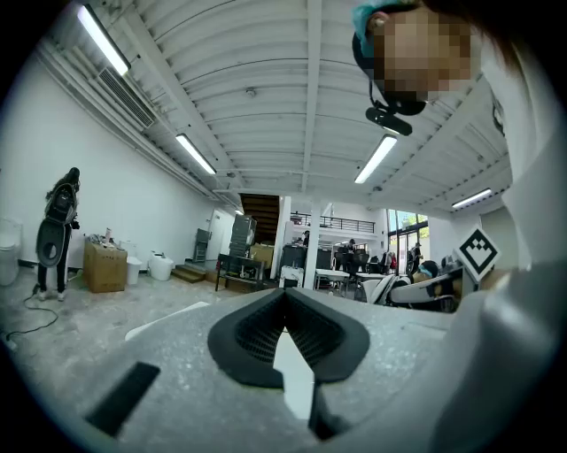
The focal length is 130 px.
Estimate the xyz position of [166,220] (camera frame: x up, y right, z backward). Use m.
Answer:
(0.020, -3.016, -2.819)

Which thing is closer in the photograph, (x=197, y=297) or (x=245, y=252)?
(x=197, y=297)

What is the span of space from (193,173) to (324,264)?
14.494 feet

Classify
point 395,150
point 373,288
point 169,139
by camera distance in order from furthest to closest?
point 169,139 > point 395,150 > point 373,288

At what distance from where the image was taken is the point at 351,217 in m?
7.252

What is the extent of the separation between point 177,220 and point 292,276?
11.289 ft

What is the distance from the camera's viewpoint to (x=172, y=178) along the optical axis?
111.49 inches

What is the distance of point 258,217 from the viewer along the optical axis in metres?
4.786

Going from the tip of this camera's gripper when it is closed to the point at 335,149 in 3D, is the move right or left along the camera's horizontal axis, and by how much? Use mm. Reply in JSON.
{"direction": "right", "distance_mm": 927}

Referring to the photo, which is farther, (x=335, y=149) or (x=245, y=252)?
(x=245, y=252)

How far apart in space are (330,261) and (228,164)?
342.8cm

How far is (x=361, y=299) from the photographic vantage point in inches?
106.89

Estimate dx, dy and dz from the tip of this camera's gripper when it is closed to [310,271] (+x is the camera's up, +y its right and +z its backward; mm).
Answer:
(-1124, 659, -2893)

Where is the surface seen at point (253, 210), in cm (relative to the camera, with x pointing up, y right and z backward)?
(40.2, -99.6, -458.7)

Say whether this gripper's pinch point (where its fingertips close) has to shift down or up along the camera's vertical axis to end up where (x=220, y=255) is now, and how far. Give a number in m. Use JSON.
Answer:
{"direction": "down", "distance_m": 0.718}

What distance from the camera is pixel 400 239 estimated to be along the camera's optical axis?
6.141m

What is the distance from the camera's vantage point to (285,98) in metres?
1.338

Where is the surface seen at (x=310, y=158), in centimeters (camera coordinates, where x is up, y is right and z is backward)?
(123.7, 55.4, -244.9)

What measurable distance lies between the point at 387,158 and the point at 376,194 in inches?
51.09

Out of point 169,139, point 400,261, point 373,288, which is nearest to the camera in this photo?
point 373,288

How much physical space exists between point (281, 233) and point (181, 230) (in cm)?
297.9

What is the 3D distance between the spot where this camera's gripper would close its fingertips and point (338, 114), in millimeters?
2125

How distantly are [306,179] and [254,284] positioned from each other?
2754mm

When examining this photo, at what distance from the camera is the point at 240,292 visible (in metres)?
2.907

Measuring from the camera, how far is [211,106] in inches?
57.17

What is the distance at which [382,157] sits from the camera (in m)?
1.591
